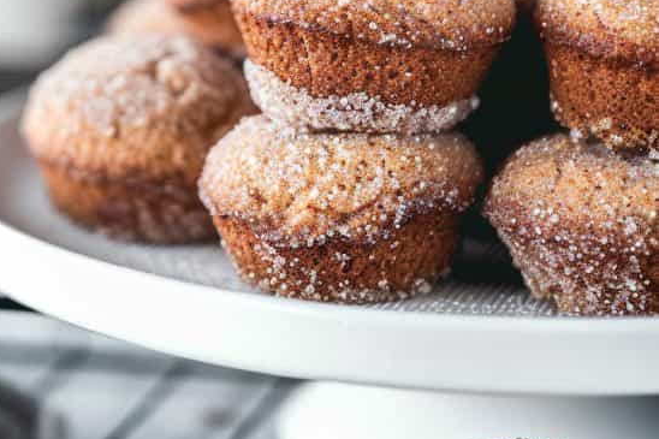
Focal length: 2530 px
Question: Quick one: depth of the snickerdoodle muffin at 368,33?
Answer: 0.618 m.

